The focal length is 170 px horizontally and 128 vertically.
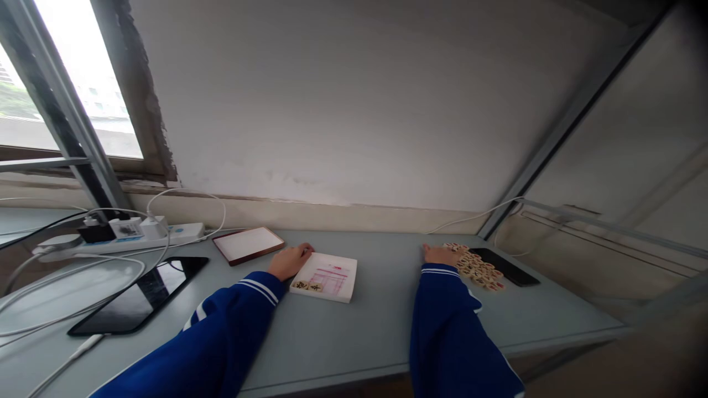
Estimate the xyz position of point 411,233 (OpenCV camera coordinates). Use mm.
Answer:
(219, 163, 652)

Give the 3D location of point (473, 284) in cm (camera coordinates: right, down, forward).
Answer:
(28.7, 26.4, 41.5)

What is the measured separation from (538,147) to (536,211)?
1.196 feet

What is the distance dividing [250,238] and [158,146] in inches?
13.45

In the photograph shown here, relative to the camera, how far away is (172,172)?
42.4 cm

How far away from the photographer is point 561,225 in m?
0.610

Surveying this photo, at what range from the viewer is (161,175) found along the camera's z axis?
16.63 inches

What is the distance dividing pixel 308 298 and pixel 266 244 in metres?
0.190

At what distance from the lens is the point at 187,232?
16.89 inches

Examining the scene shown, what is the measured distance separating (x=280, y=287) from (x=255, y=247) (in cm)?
14.8

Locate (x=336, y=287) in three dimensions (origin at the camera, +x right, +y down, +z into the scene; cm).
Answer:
(-3.5, 23.6, 35.4)

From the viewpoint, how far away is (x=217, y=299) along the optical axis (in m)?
0.244

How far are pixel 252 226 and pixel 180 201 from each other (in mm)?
219

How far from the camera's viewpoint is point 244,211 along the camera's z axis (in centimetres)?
49.5

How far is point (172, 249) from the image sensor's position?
0.403m

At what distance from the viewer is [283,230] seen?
56.4 centimetres

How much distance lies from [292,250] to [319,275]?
0.094 meters

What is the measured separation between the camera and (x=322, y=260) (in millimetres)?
427
